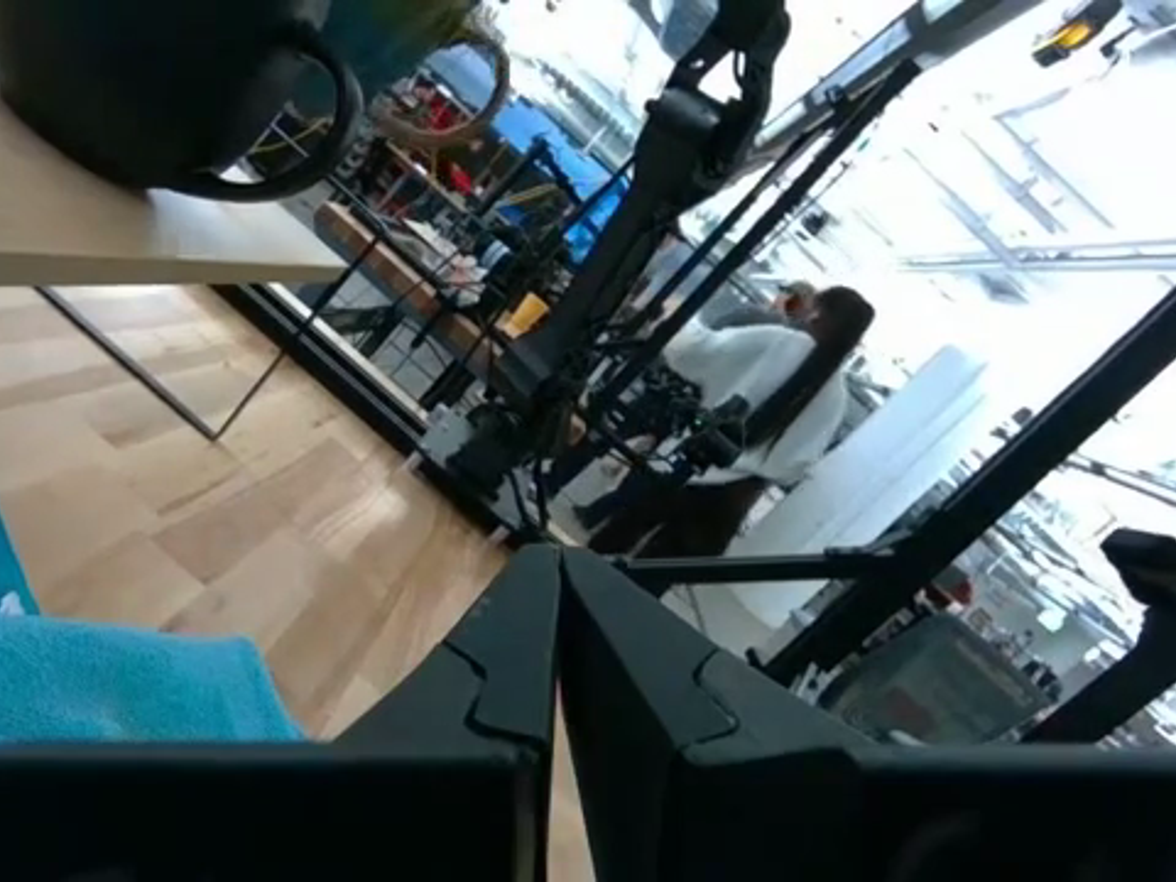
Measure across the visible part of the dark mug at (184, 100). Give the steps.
Real size ~ 12.5 cm
Edge pixels: (3, 100), (361, 100)
Size in the image = 361 - 3 = 358 px
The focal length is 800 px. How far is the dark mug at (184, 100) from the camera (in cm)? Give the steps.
Distance from the camera = focal length * real size / size in the image = 800 * 12.5 / 358 = 27.9 cm
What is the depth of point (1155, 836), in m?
0.04
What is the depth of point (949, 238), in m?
3.98
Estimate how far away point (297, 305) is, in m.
0.87
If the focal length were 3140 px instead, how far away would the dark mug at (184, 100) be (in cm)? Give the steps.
Distance from the camera = focal length * real size / size in the image = 3140 * 12.5 / 358 = 109.6 cm
